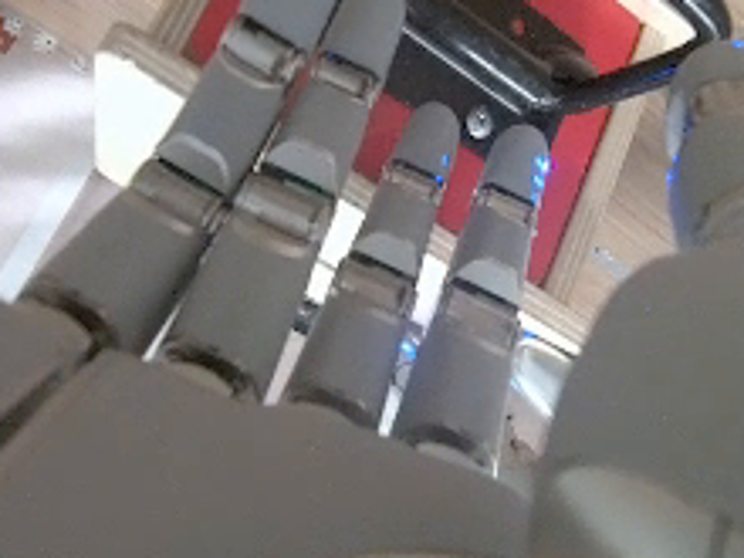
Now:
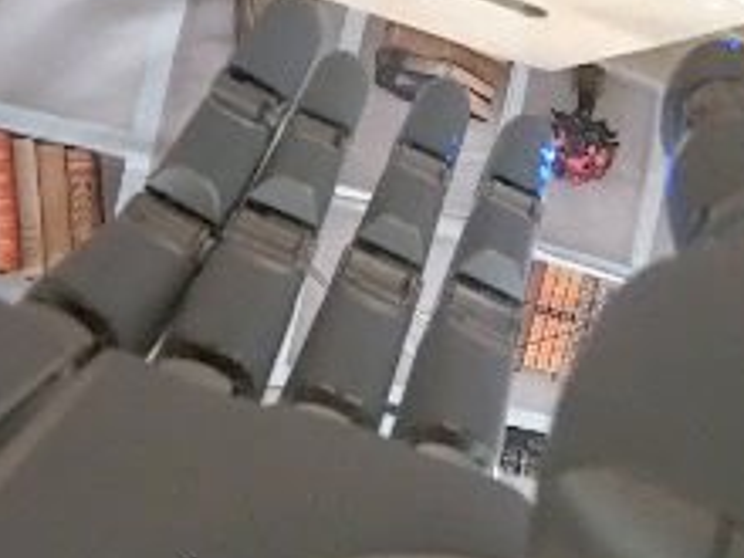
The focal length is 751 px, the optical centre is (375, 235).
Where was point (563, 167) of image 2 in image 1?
hidden
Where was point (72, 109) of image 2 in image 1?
out of view
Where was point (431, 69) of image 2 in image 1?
hidden
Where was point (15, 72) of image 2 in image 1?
out of view
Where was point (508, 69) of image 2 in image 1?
hidden
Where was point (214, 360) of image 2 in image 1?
on the gripper
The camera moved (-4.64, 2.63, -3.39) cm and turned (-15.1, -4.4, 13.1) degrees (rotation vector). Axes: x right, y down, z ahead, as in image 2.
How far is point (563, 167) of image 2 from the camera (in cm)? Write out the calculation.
Same point in image 1: hidden, so can't triangulate
Estimated depth ≈ 74.9 cm
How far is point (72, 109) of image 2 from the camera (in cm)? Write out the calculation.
Same point in image 1: out of view, so can't triangulate
Estimated depth ≈ 58.8 cm
